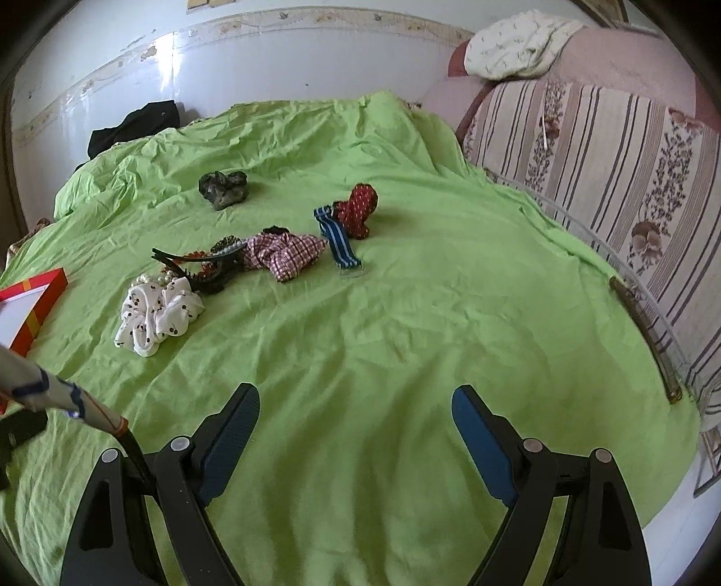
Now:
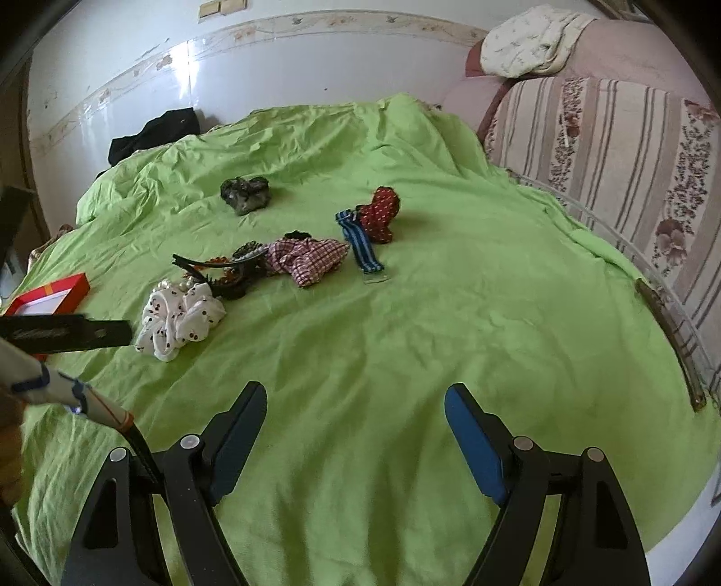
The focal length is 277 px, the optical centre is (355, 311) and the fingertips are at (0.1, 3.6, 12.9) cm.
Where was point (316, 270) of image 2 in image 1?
[294, 265]
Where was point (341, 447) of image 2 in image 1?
[324, 438]
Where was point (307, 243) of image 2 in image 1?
[285, 238]
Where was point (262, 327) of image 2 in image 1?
[241, 322]
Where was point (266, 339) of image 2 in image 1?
[245, 333]
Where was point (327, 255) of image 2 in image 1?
[305, 250]
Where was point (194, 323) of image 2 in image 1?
[174, 318]
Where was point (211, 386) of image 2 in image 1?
[192, 381]
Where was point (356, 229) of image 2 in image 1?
[334, 224]
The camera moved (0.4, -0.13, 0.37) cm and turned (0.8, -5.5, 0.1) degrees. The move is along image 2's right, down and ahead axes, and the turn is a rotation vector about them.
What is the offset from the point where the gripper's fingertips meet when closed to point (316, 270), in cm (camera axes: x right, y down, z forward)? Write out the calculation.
In image 1: (294, 265)
Lens distortion: small
Corrected for the turn = (294, 265) rotated by (-0.8, 5.5, -0.1) degrees = (321, 270)
Shift in x = 321 − 316 = 5 px, too small to triangulate
Depth ≈ 26.0 cm
Right of the camera = (x − centre x) × depth / focal length = (316 − 355) × 26.0 / 277 = -3.7 cm
Down from the camera = (y − centre y) × depth / focal length = (270 − 311) × 26.0 / 277 = -3.8 cm
From the fingertips = (right, down, depth) − fingertips = (-3.7, -3.8, 26.0) − (0.1, 3.6, 12.9) = (-3.8, -7.4, 13.1) cm
Would the fingertips close on that exact spot? no
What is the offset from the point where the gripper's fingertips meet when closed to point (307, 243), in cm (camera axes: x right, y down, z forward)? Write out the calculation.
In image 1: (285, 238)
Lens distortion: small
Corrected for the turn = (285, 238) rotated by (-0.8, 5.5, -0.1) degrees = (313, 244)
Shift in x = 313 − 307 = 6 px, too small to triangulate
Depth ≈ 28.5 cm
Right of the camera ≈ -5.1 cm
Down from the camera ≈ -7.2 cm
From the fingertips = (right, down, depth) − fingertips = (-5.1, -7.2, 28.5) − (0.1, 3.6, 12.9) = (-5.2, -10.8, 15.6) cm
Would the fingertips close on that exact spot? no
